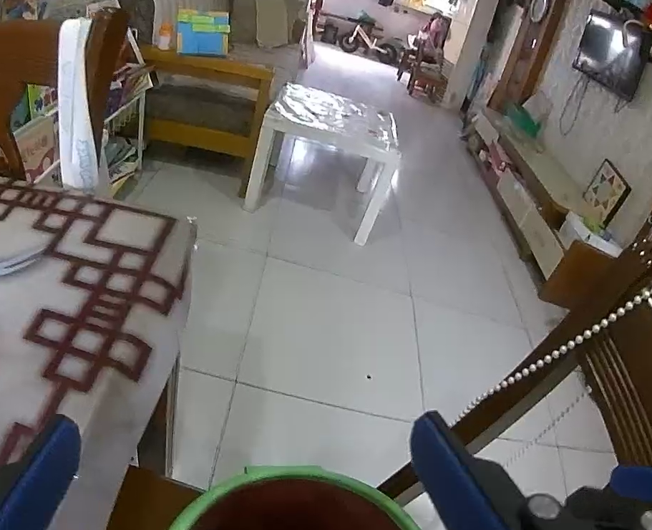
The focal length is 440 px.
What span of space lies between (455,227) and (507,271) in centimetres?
37.0

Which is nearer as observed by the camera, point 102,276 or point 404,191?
point 102,276

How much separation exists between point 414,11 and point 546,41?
7.973 ft

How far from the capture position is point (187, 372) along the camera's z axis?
115.3cm

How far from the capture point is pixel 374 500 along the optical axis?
1.198 ft

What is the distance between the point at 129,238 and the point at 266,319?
3.333 ft

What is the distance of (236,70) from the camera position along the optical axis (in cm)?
155.7

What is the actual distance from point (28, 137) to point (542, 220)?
2303 mm

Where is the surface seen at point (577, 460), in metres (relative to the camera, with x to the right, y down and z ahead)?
(0.969, 0.682, 1.324)

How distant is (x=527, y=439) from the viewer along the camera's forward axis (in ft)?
4.456

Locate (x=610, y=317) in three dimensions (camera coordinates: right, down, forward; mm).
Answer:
(212, 33, 275)

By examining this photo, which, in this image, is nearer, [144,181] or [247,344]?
[247,344]

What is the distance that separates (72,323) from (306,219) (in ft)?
5.329

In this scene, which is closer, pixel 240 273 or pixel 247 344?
pixel 247 344

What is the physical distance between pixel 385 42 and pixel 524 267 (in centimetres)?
400.7

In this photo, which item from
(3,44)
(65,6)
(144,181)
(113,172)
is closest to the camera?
(3,44)

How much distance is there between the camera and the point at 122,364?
30.5cm

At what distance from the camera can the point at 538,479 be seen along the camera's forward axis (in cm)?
122.2

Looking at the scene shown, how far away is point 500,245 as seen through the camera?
2.332 meters

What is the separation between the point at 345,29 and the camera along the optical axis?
16.807 feet

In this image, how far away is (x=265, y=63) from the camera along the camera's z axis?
2.381 metres

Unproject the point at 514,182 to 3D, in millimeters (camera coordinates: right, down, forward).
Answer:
(1179, -510, 2522)

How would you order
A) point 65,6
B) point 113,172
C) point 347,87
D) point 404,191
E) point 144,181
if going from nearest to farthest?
point 65,6 → point 113,172 → point 144,181 → point 404,191 → point 347,87
